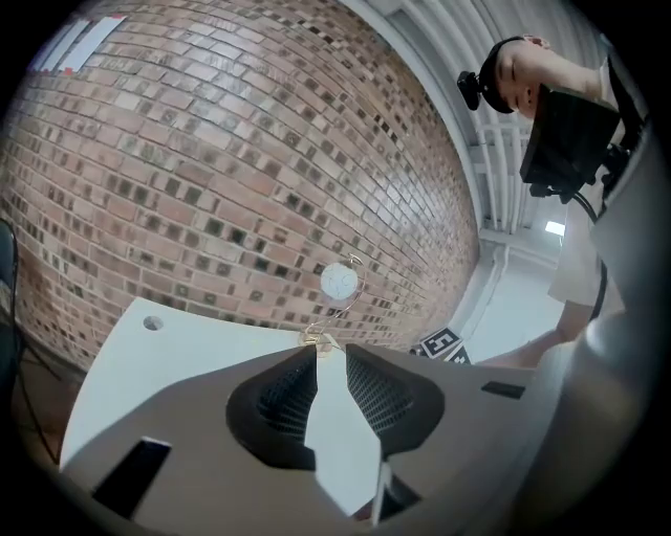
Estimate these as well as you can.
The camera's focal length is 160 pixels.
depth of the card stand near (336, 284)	54.8 cm
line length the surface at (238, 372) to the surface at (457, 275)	247.3 cm
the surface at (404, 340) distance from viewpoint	145.7 cm
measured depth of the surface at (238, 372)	6.3 cm
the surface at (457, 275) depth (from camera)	180.5 cm
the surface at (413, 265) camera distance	104.6 cm
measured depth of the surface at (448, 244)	130.3 cm
